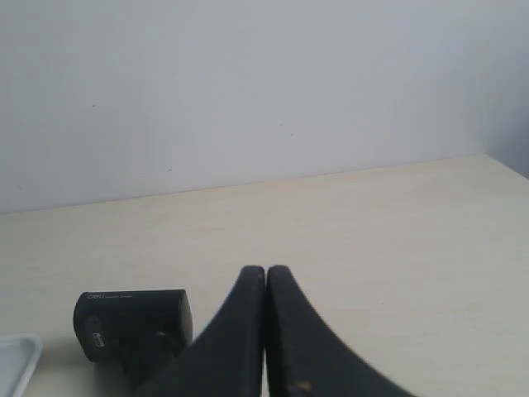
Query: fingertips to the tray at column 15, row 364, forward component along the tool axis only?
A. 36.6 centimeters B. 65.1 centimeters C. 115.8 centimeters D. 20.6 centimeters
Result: D
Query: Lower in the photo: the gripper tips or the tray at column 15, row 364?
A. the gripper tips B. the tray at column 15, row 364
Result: B
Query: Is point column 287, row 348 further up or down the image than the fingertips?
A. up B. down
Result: B
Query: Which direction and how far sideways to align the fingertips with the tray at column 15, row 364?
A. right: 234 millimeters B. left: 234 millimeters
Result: B
